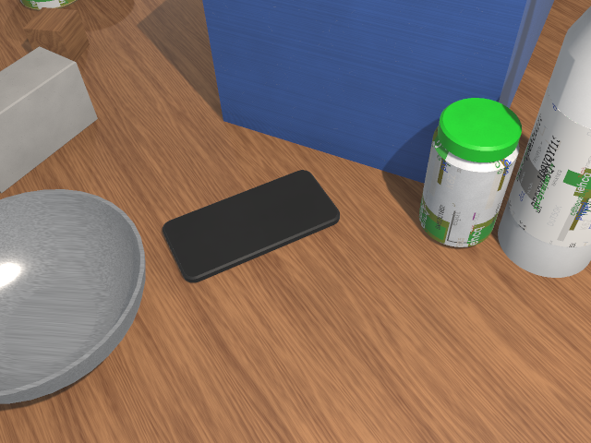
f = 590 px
<question>Am I right that the block at 57,32 is closer to the camera than the phone at 248,225, or not? Answer yes or no.</question>
<answer>No</answer>
<question>Which is nearest the camera out of pixel 316,124 and pixel 464,15? Reply in plain English.</question>
<answer>Going with pixel 464,15.</answer>
<question>How far is the jar at 468,171 away from the phone at 248,225? Reply in plain English.</question>
<answer>Just about 7.4 inches.</answer>
<question>Camera-to-jar at 468,171 range? Reply in plain English.</question>
<answer>Estimated at 16.6 inches.</answer>
<question>From where this photo was taken, how far away is pixel 102,113? Reply in plain English.</question>
<answer>It's roughly 24.7 inches from the lens.</answer>
<question>How far is pixel 542,62 from where the picture was taken? Reply in plain English.</question>
<answer>That's 25.7 inches.</answer>
<question>How far is pixel 536,222 from me, looking through this camera? Reply in plain English.</question>
<answer>I'd estimate 17.2 inches.</answer>
<question>For the log: distance between pixel 544,221 and the block at 57,32? Reply in plain English.</question>
<answer>About 21.2 inches, straight-line.</answer>
